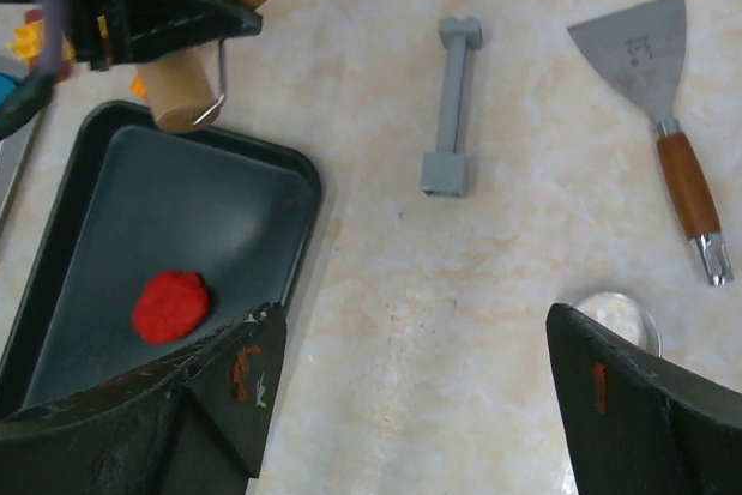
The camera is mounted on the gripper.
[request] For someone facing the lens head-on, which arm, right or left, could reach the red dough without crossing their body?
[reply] Right
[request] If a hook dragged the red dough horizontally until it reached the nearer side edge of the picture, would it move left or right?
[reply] Left
